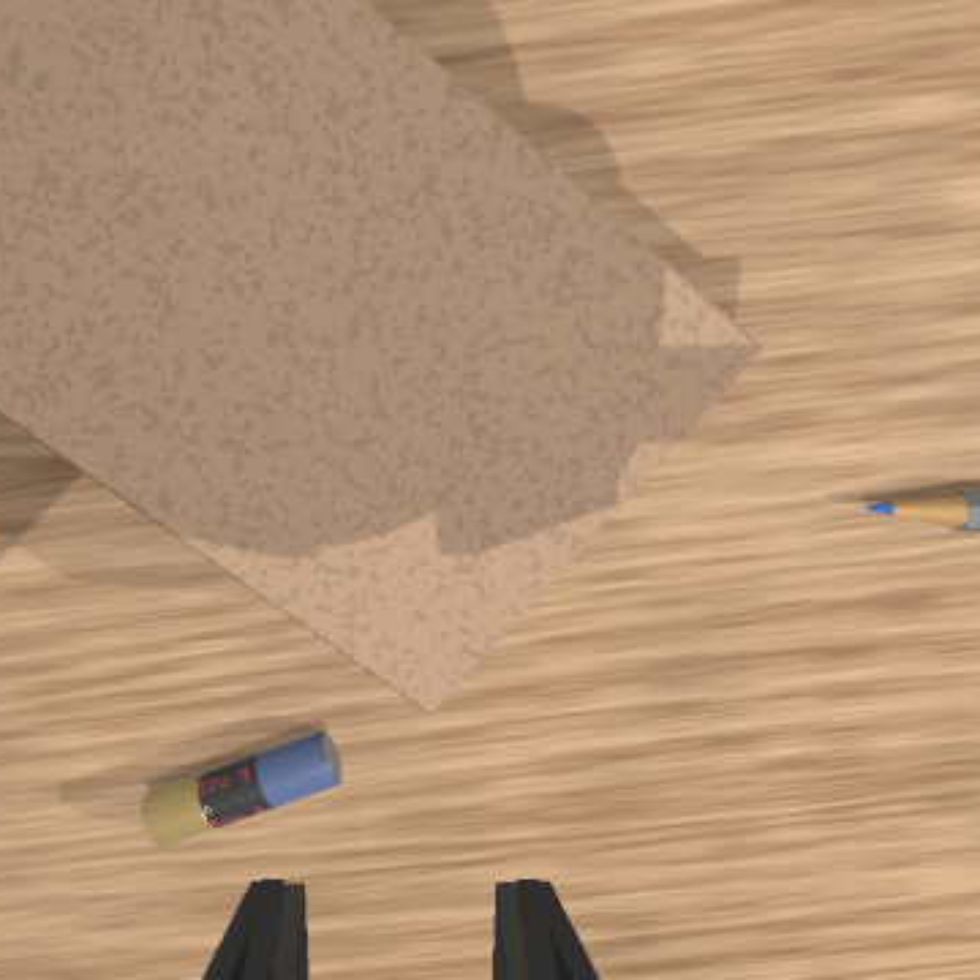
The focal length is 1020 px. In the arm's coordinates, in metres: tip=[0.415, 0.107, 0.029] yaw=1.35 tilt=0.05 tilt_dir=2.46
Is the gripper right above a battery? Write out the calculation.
Battery: pixel (240, 790)
Going straight down, the gripper lands at: (390, 598)
Gap right in the image ~ -0.037 m
Gap up in the image ~ -0.067 m
Image right, in the arm's axes = (cos(yaw), sin(yaw)) = (cos(1.35), sin(1.35)) = (0.219, 0.976)
Image up, in the arm's axes = (-sin(yaw), cos(yaw)) = (-0.976, 0.219)
Move = gap right * image right + gap up * image up = -0.037 * (0.219, 0.976) + (-0.067) * (-0.976, 0.219) = (0.057, -0.051) m
New position = tip + move = (0.415, 0.107) + (0.057, -0.051) = (0.472, 0.056) m
Distance to move = sqrt(0.057**2 + (-0.051)**2) = 0.076 m
Lined up (within 0.02 m)? 0.076 >= 0.02, so no
